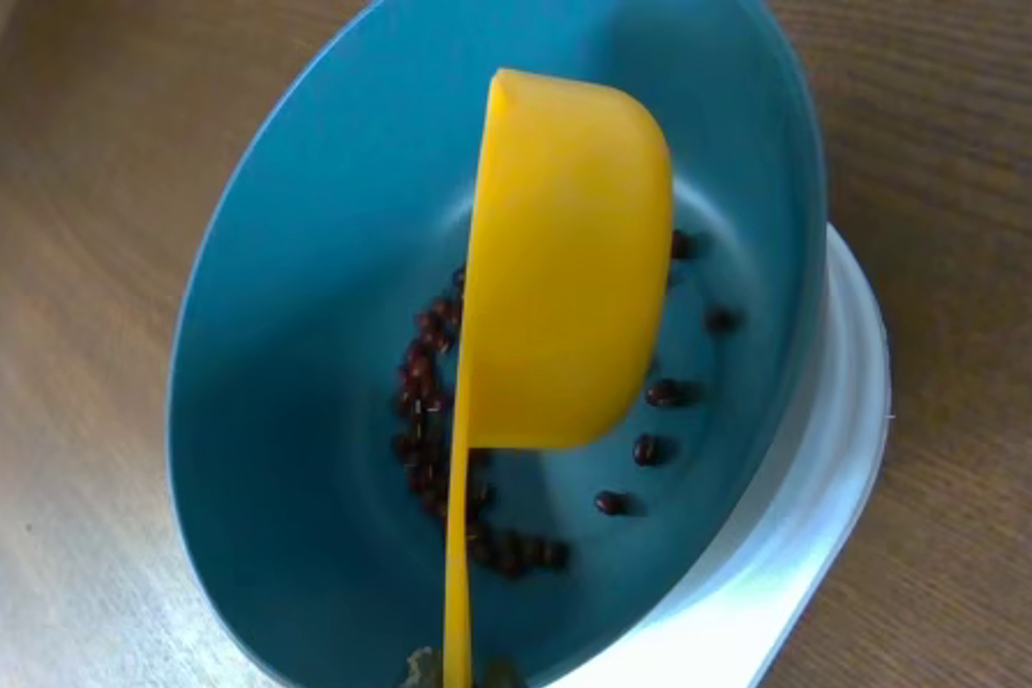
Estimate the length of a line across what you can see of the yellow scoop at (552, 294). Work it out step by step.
Physical span ≈ 3.2 cm
Endpoints: (467, 286), (660, 305)
Apparent span = sqrt((660 - 467)^2 + (305 - 286)^2) = 194 px
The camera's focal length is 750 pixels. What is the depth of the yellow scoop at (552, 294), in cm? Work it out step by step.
Depth = focal length * physical span / apparent span = 750 * 3.2 / 194 = 12.4 cm
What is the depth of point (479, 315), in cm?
11.7
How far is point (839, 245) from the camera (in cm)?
18.8
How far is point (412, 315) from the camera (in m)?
0.242
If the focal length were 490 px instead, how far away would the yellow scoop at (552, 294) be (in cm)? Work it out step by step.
Depth = focal length * physical span / apparent span = 490 * 3.2 / 194 = 8.1 cm
